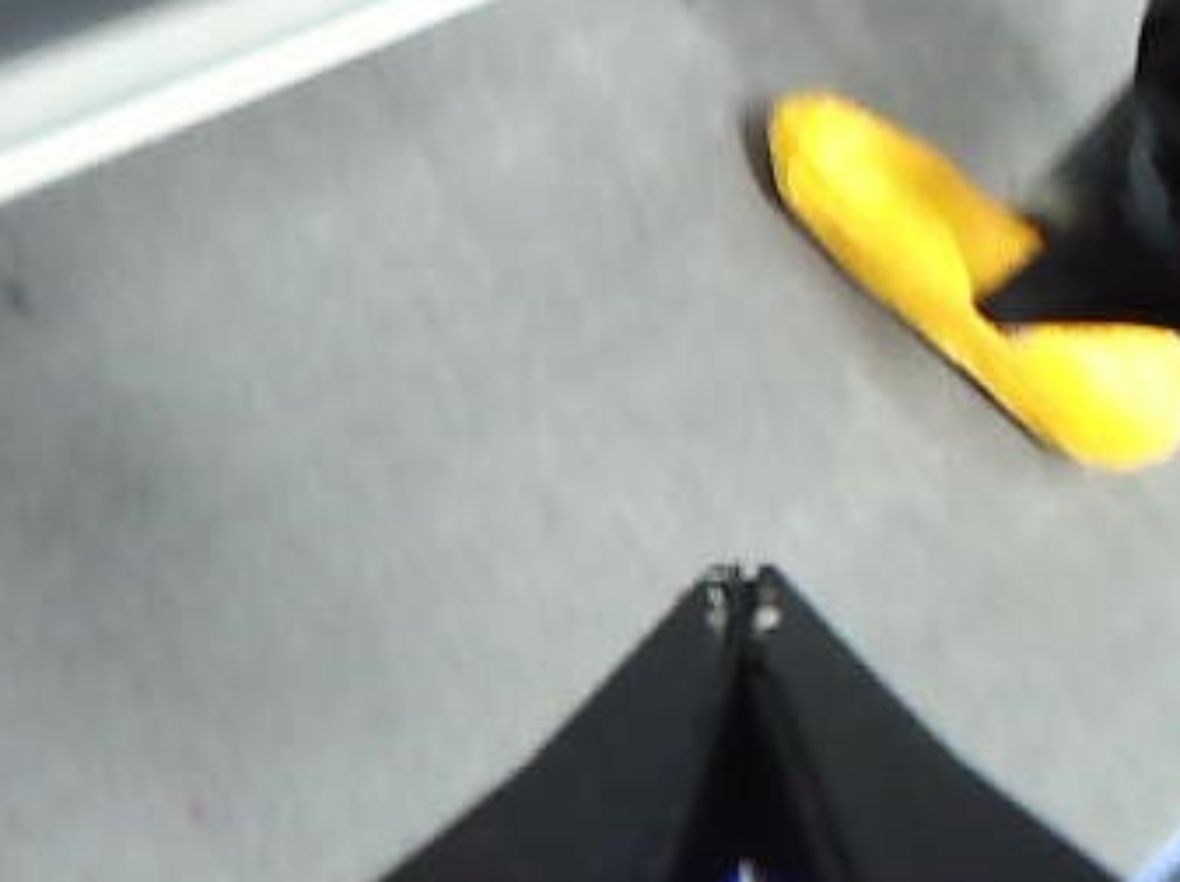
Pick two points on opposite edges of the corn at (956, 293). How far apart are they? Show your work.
True span ~ 3.9 cm
Opposite edges: (923, 338), (1015, 215)
Span in the image = sqrt((1015 - 923)**2 + (338 - 215)**2) = 154 px
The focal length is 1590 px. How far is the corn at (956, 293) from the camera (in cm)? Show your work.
Depth = focal length * true span / span in the image = 1590 * 3.9 / 154 = 40.3 cm
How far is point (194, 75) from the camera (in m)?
0.319
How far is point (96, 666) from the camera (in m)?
0.310
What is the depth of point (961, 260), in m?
0.400
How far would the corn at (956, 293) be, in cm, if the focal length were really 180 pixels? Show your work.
Depth = focal length * true span / span in the image = 180 * 3.9 / 154 = 4.6 cm
